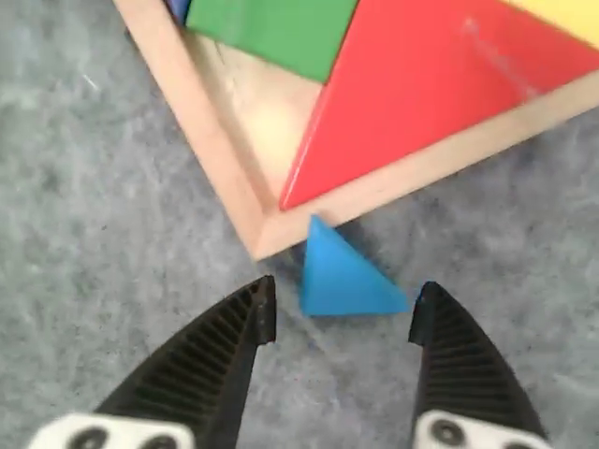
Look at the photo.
> Tell me the distance from the camera to the large red triangle at (441, 85).
11.1 centimeters
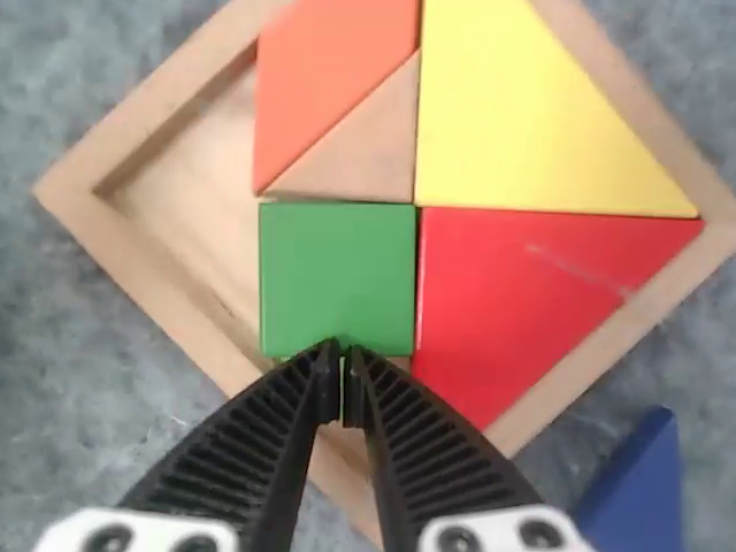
> Tell me the distance from the camera to the small tan triangle at (362, 151).
12.2 centimeters
